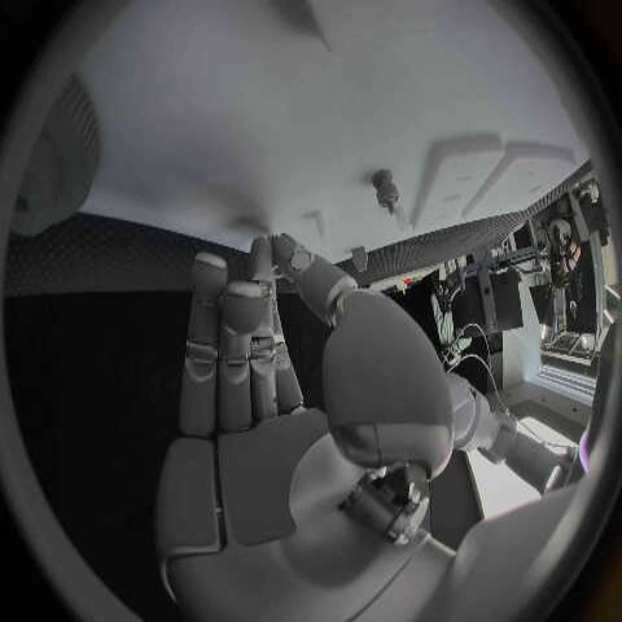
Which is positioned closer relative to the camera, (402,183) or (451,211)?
(402,183)

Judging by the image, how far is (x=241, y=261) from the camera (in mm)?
191

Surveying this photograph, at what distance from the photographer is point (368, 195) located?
0.371ft

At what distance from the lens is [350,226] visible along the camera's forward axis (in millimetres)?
158

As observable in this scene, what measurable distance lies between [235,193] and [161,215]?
48 millimetres

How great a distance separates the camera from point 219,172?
69 mm

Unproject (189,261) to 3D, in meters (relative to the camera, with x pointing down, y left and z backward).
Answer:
(-0.040, 0.116, -0.149)

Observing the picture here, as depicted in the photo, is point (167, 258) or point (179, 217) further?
point (167, 258)

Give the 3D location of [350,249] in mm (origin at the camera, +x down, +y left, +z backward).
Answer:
(-65, -59, -221)

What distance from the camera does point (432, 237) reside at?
24.4cm

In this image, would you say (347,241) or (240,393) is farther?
(347,241)

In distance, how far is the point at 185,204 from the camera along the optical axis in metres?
0.079

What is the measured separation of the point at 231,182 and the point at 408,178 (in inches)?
4.45

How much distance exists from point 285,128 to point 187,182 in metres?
0.052

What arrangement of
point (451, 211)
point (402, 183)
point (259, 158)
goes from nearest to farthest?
point (259, 158) → point (402, 183) → point (451, 211)

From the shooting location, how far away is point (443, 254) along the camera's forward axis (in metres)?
0.385

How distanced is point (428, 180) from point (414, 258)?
1.096 ft

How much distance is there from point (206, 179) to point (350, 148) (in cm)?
7.3

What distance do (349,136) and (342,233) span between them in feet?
0.356

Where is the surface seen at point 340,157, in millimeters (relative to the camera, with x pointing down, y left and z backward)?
(-64, -18, -77)

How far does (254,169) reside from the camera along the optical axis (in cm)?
7.4

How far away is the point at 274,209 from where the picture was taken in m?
0.110

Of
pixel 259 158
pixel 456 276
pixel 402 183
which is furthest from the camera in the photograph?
pixel 456 276
